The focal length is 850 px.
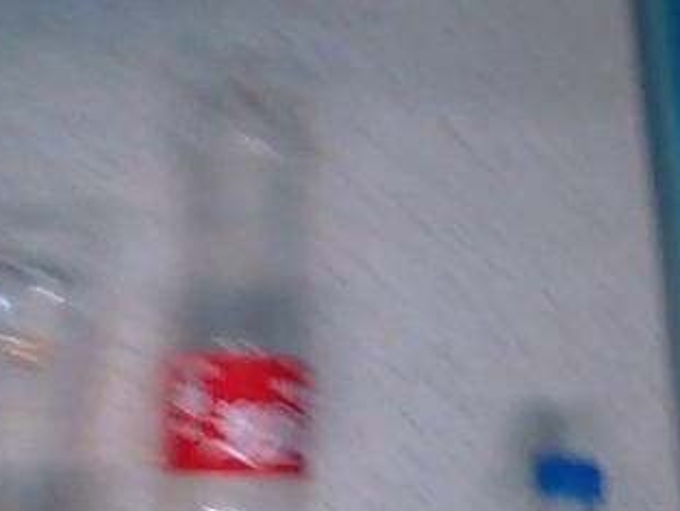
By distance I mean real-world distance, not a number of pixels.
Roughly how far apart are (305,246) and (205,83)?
92mm

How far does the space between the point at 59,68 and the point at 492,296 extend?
0.237 metres

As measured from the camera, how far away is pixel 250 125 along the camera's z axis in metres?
0.410

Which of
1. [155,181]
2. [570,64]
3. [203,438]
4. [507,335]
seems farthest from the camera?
[570,64]

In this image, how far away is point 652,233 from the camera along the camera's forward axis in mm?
477

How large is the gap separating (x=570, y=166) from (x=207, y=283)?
0.684ft

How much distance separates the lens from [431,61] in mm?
452

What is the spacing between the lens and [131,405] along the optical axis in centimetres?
36.3

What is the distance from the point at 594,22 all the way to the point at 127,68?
26.6cm

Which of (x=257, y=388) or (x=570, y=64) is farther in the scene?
(x=570, y=64)

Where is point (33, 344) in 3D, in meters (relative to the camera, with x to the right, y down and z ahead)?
(-0.132, 0.038, 0.354)

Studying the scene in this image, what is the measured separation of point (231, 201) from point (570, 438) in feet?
0.667

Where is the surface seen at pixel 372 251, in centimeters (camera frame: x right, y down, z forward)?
(1.5, -0.2, 41.8)

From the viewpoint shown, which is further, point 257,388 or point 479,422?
point 479,422

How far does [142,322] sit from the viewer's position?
0.372 metres

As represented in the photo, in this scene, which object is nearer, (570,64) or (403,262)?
(403,262)

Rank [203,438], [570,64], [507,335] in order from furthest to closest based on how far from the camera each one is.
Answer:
[570,64] > [507,335] > [203,438]

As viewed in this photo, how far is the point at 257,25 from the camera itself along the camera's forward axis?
0.423 m

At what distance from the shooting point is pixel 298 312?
15.67 inches

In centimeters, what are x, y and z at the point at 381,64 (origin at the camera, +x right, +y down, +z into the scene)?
(2.0, -9.8, 44.2)

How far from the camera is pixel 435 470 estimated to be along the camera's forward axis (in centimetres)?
40.4

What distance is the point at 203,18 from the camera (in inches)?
16.29

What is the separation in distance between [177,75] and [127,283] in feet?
0.345
